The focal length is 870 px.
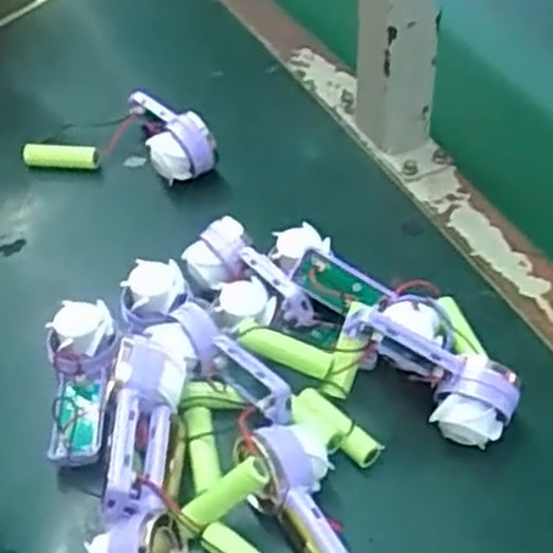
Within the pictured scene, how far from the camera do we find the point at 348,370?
0.431m

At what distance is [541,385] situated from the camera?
0.457 meters

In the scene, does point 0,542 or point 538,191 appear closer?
point 0,542

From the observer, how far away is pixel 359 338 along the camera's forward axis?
421mm

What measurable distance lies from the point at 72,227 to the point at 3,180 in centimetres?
7.4

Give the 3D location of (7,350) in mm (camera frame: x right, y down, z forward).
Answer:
(-166, 46, 538)

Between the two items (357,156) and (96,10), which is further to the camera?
(96,10)

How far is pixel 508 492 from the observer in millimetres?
416

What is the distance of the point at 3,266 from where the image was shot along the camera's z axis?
588mm

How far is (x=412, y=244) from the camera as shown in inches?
21.80

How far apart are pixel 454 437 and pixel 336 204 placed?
0.725 feet

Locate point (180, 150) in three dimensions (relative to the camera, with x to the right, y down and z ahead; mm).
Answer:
(-63, -82, 585)

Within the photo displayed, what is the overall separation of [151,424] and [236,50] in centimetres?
44.0

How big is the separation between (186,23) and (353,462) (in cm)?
55.1

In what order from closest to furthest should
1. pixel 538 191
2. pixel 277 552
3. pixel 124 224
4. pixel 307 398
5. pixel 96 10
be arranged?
pixel 277 552, pixel 307 398, pixel 124 224, pixel 538 191, pixel 96 10

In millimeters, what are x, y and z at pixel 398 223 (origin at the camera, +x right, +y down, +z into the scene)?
(79, -33, 563)

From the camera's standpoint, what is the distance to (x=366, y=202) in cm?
58.7

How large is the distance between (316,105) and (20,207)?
236mm

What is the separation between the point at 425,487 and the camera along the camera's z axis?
420 millimetres

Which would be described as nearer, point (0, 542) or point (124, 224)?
point (0, 542)

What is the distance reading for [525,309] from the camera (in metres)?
0.503

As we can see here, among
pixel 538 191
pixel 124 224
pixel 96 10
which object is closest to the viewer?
pixel 124 224

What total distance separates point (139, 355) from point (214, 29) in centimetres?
46.0
